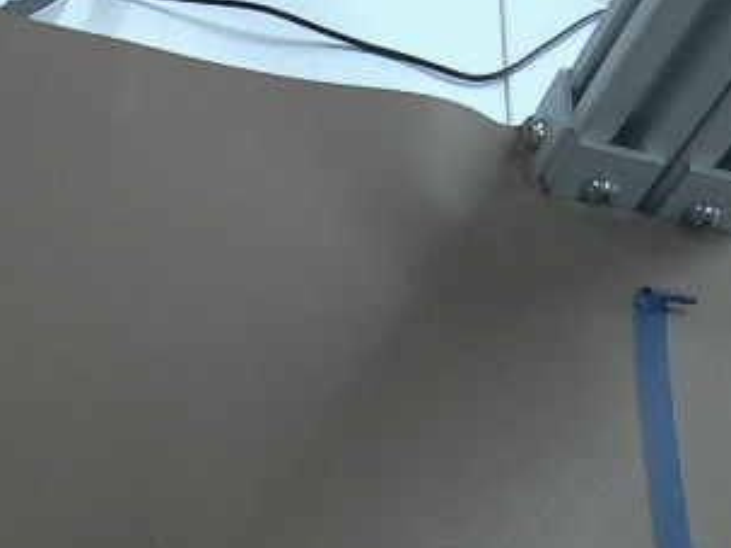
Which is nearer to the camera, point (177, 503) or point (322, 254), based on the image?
point (177, 503)

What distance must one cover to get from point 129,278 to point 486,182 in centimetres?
11.8

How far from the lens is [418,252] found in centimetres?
32.3

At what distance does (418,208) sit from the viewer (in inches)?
13.10

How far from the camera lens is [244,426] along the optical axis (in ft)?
0.887

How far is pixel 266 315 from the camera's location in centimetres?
29.3

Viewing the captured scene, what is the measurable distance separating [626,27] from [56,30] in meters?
0.164

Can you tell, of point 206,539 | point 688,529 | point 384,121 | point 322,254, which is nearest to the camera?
point 206,539

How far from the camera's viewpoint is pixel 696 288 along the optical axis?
34.6cm

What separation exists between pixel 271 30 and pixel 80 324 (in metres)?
0.291

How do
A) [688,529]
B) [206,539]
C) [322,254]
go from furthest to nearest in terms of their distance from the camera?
[322,254] → [688,529] → [206,539]

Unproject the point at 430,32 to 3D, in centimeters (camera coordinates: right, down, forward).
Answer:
(3.1, -11.8, 56.8)

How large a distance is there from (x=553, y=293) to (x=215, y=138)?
0.106 metres

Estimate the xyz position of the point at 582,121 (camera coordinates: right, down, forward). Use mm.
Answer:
(61, -43, 331)

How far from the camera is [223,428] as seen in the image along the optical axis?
10.55 inches

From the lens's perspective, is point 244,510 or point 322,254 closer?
point 244,510

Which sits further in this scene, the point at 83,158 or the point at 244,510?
the point at 83,158

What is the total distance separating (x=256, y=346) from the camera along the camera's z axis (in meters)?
0.286

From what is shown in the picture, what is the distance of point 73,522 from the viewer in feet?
0.792

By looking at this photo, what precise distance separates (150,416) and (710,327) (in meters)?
0.168

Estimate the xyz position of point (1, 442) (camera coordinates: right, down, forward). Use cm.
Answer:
(-8.3, 3.8, 24.8)

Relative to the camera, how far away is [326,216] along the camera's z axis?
0.321 metres

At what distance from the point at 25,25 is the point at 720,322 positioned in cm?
22.3
